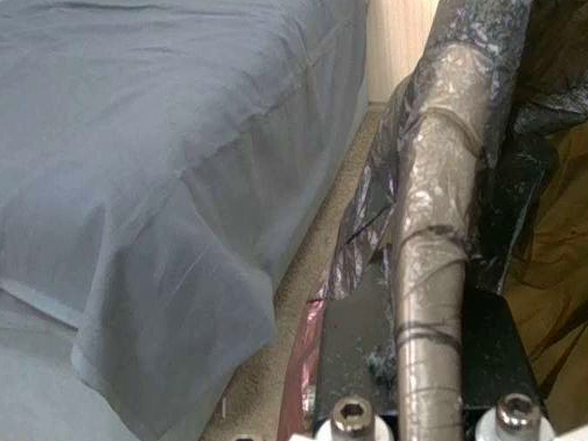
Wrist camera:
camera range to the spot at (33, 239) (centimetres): 50
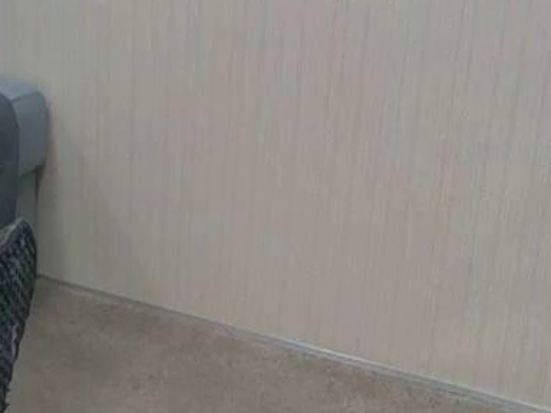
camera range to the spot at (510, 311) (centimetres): 112
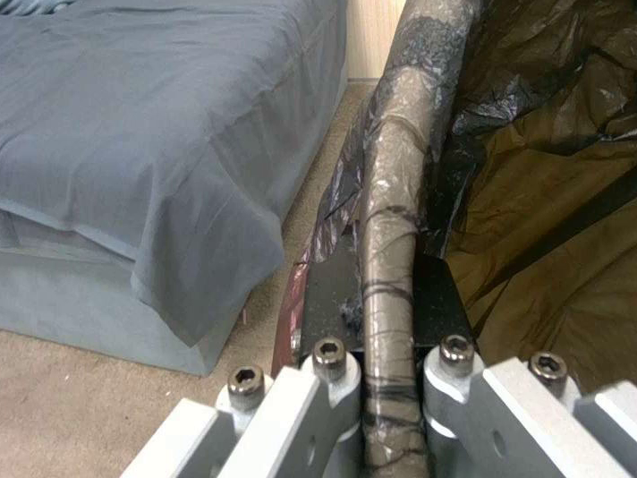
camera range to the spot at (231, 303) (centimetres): 55
